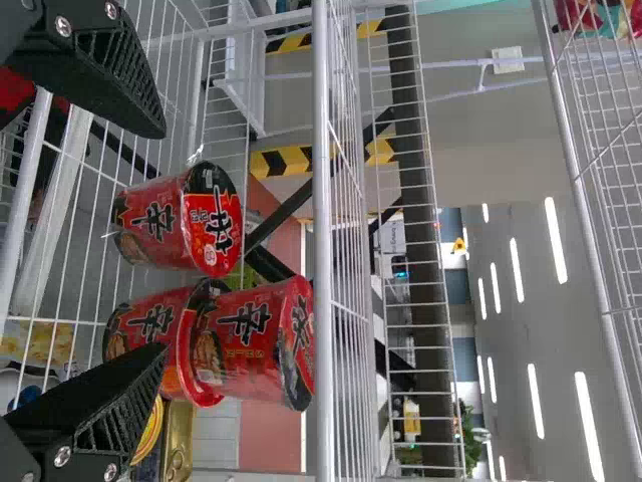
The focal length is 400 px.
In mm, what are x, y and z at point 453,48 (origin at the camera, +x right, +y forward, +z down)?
(560, 1715, -831)

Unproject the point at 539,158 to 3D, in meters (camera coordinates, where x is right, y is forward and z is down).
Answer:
(0.925, 1.701, -0.349)

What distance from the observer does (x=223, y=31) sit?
2.216 ft

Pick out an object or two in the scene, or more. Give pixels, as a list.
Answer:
- top shelf (604,311)
- yellow-lidded jar (149,432)
- red noodle cups (250,341)

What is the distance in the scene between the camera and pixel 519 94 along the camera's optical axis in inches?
62.25

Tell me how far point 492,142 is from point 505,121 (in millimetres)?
92

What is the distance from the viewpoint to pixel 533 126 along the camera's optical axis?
1.53 m

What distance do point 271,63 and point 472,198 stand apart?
1240 millimetres

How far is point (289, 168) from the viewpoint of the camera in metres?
1.74

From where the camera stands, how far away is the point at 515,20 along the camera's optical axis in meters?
1.70

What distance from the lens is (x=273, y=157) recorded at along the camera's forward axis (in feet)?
5.80

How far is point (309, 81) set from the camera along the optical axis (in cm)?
184.4

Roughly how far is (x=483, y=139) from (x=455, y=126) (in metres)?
0.12

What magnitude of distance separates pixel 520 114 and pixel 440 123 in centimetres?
30.4

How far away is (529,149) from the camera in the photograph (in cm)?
163.2
